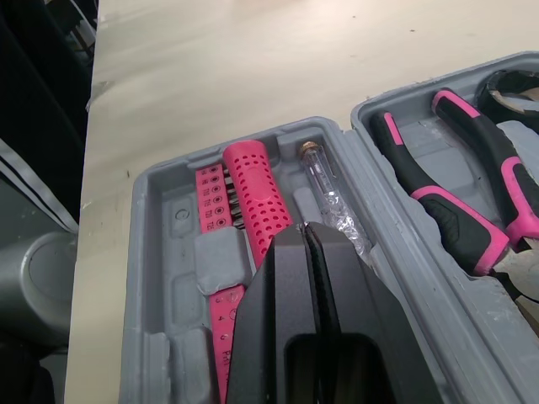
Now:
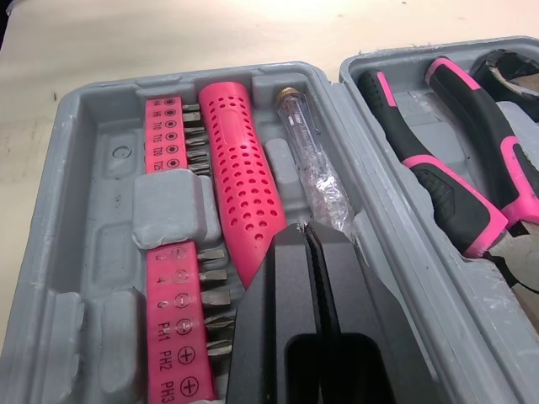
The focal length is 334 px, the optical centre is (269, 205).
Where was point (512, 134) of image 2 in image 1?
[514, 154]
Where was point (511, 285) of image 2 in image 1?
[515, 298]
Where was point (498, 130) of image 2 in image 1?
[500, 153]
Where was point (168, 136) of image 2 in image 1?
[215, 200]
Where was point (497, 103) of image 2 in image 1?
[498, 125]
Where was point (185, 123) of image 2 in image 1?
[227, 186]
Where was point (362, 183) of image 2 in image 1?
[374, 220]
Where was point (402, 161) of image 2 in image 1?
[411, 194]
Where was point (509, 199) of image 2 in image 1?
[511, 217]
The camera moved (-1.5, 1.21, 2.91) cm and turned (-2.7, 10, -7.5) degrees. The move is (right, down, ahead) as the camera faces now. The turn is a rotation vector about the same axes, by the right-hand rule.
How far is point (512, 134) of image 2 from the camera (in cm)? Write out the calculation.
Match in image 1: (514, 154)
Lens distortion: small
Without the rotation = (514, 154) rotated by (2.7, -10, 7.5) degrees = (440, 170)
Parallax in x = 440 - 512 = -72 px
Pixels from centre = 440 - 269 = 171 px
Depth = (focal length × move right - pixels from centre × move ahead) / parallax = (334 × (-1.5) - 171 × 2.91) / (-72) = (-501 - 497.61) / (-72) = -998.61 / (-72) = 13.9 cm
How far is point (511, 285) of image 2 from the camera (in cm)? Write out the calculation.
Match in image 1: (515, 298)
Lens distortion: small
Without the rotation = (515, 298) rotated by (2.7, -10, 7.5) degrees = (421, 297)
Parallax in x = 421 - 511 = -90 px
Pixels from centre = 421 - 269 = 152 px
Depth = (focal length × move right - pixels from centre × move ahead) / parallax = (334 × (-1.5) - 152 × 2.91) / (-90) = (-501 - 442.32) / (-90) = -943.32 / (-90) = 10.5 cm
